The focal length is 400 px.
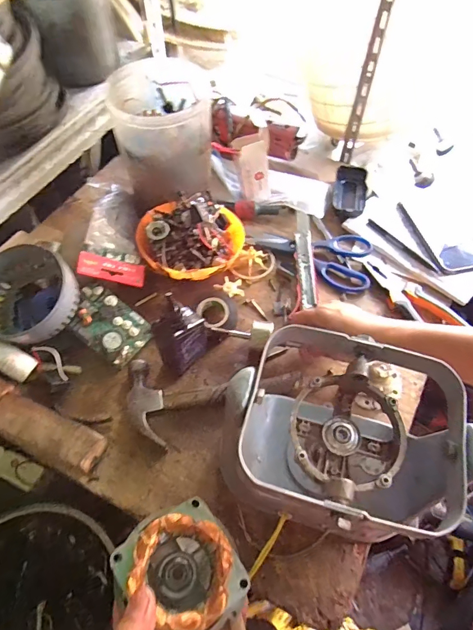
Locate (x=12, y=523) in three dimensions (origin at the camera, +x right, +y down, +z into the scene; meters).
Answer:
(-0.368, 0.343, 0.652)

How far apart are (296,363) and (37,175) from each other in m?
0.466

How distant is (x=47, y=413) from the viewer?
1.457 ft

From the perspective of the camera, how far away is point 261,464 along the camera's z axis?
0.403m

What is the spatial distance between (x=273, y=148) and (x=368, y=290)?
30.1cm

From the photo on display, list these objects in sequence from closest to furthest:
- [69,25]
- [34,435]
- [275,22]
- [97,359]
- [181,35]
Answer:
[34,435] → [97,359] → [69,25] → [275,22] → [181,35]

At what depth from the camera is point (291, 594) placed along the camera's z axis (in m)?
0.385

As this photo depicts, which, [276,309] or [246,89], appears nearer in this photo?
[276,309]

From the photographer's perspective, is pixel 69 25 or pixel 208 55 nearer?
pixel 69 25

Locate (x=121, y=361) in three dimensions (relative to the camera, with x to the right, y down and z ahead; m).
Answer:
(-0.144, 0.059, 0.507)

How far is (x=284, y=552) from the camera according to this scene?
1.327 ft

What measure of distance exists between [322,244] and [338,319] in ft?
0.626

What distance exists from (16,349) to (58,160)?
31.7 cm

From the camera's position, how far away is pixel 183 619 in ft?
0.830

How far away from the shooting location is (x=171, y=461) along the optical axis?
45.6 cm

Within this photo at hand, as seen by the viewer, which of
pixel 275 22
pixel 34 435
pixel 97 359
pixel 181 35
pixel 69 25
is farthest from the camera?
pixel 181 35

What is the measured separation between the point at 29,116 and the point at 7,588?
0.673 metres

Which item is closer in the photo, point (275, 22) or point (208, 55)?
point (275, 22)

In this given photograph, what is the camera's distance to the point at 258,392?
0.317 meters

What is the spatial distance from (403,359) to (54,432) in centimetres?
36.2

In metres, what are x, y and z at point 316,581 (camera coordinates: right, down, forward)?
(0.080, 0.266, 0.391)

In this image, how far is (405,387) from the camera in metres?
0.508

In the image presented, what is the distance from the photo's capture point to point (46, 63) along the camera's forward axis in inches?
24.12
